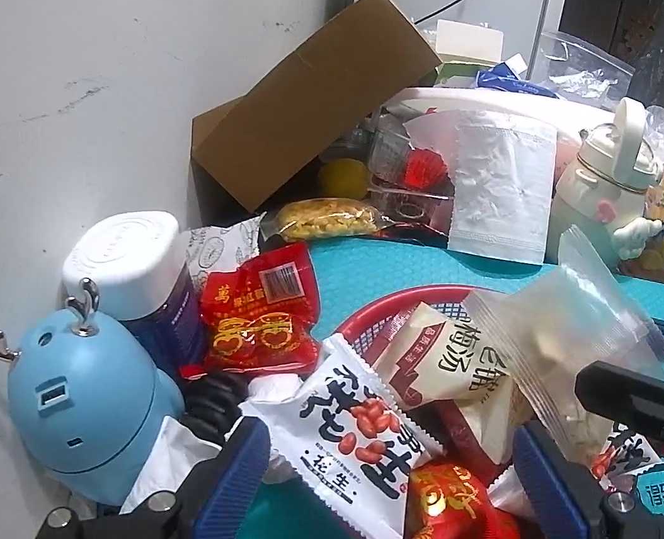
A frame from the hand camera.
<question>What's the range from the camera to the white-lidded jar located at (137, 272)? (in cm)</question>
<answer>~17.9 cm.</answer>
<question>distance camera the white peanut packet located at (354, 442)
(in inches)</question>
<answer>~5.2 in.</answer>
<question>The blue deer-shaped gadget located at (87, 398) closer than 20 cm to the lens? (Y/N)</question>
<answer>Y.</answer>
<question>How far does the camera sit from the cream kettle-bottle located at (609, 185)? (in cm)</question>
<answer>~28.2 cm.</answer>
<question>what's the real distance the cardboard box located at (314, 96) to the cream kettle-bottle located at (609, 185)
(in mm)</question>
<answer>~274 mm.</answer>
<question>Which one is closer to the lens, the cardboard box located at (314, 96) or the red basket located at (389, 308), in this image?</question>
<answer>The red basket.</answer>
